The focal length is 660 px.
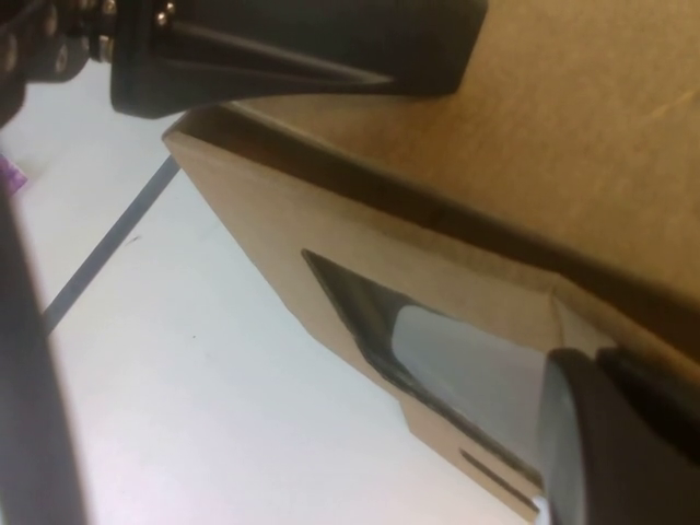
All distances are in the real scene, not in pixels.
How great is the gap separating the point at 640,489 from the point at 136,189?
2.261 feet

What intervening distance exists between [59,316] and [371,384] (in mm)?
336

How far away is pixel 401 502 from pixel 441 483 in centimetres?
2.7

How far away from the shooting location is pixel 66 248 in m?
0.688

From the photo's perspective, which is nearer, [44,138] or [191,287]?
[191,287]

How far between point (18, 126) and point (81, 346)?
17.66 inches

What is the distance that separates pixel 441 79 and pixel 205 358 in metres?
0.417

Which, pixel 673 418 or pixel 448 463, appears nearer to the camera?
pixel 673 418

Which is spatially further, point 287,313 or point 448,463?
point 287,313

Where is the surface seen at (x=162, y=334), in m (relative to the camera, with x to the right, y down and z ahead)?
(-0.152, 0.055, 0.563)

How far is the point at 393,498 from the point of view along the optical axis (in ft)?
1.331

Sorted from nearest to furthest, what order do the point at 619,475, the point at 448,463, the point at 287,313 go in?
the point at 619,475
the point at 448,463
the point at 287,313

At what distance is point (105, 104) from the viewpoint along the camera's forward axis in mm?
840

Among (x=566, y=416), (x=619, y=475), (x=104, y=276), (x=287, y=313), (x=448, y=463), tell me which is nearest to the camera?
(x=619, y=475)

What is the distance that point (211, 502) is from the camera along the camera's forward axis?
451mm

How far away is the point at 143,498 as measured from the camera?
47.3 cm

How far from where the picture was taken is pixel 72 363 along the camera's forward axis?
58.4 centimetres

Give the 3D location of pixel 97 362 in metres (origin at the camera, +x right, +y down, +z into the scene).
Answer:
(-0.209, 0.080, 0.573)

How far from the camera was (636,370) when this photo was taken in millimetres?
102

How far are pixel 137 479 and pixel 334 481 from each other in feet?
0.513

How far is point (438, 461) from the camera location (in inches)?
16.11

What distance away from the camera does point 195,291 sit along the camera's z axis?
0.579 m

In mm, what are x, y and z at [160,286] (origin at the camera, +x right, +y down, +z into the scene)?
(-164, 15, 600)
